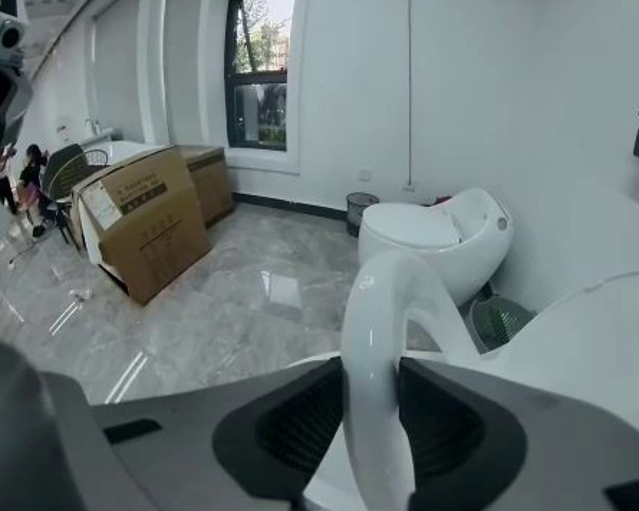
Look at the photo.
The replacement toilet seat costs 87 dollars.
> Please identify which of the spot at pixel <322, 58> and the spot at pixel <330, 211> is nearest the camera. Answer in a sentence.
The spot at pixel <322, 58> sits closer.
> What's the camera depth reading for the spot at pixel <519, 356>, in millimeters? Answer in a sentence.
That's 288 mm.
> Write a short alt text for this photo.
Gripper holding a curved white object near a toilet
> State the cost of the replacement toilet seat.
The replacement toilet seat costs 87 dollars.
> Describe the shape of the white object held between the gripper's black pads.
Curved, like a hook
> Report the depth value at the toilet seat located at <372, 329>. Report lengths in millimeters. Answer in a sentence.
It's 116 mm away.
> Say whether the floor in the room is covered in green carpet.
No, it isn't.
> How much distance separates the camera from the spot at pixel <386, 174>, in millimeters? Answer in a sentence.
It's about 1471 mm away.
